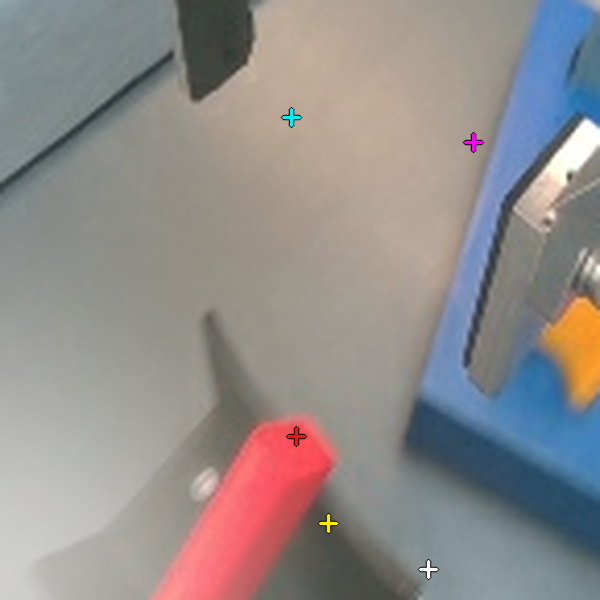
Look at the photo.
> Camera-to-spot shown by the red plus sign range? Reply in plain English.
Relative to the camera, the spot shown by the red plus sign sits at a depth of 24.2 centimetres.
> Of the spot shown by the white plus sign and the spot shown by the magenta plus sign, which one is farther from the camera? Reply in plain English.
Of the pair the spot shown by the magenta plus sign and the spot shown by the white plus sign, the one farther out is the spot shown by the magenta plus sign.
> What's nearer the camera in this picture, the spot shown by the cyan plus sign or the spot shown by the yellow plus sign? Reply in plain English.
Comparing how far the spot shown by the cyan plus sign and the spot shown by the yellow plus sign are from the camera, the nearer is the spot shown by the yellow plus sign.
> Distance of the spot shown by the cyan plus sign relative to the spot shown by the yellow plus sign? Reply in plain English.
In the real scene, the spot shown by the yellow plus sign and the spot shown by the cyan plus sign are separated by 21.3 centimetres, point to point.
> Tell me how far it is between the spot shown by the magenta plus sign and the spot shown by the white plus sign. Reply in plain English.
The estimated distance from the spot shown by the white plus sign to the spot shown by the magenta plus sign is 20.5 centimetres.
